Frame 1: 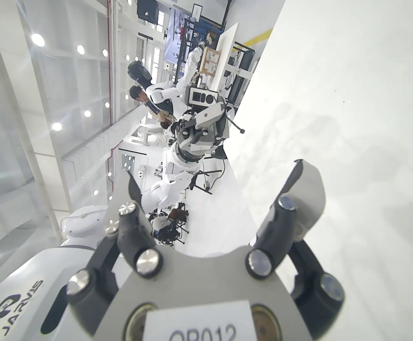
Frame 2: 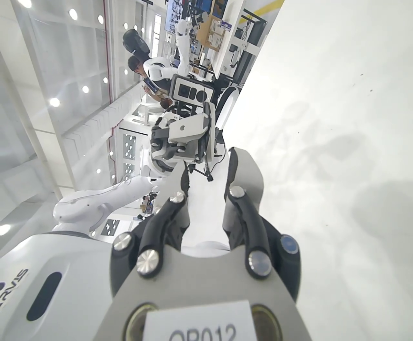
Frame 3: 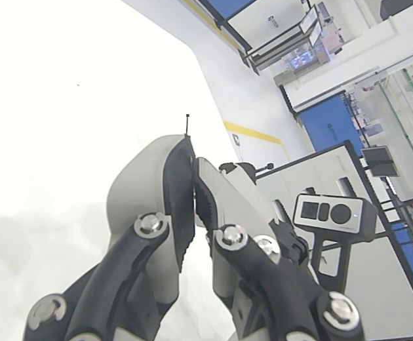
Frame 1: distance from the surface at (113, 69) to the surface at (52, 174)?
356.1 centimeters or so.
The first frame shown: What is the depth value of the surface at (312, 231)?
Roughly 21.1 centimeters from the viewpoint.
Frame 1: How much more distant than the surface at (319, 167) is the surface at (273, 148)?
10.8 centimeters, approximately.
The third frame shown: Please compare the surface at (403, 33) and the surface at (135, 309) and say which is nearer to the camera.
The surface at (135, 309) is closer to the camera.
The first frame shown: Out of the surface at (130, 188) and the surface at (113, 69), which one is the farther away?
Farther: the surface at (113, 69)
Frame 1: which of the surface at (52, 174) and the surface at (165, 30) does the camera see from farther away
The surface at (165, 30) sits farther back.
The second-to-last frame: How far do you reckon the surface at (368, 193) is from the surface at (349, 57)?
approx 17.9 centimeters
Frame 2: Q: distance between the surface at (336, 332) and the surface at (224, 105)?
Close to 177.6 centimeters.
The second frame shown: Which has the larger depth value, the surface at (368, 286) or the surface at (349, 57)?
The surface at (349, 57) is farther.
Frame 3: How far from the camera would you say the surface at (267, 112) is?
That's 348.4 centimeters.
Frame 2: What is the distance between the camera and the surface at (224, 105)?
170.5 centimeters.
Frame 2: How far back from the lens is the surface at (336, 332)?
Estimated at 14.1 centimeters.
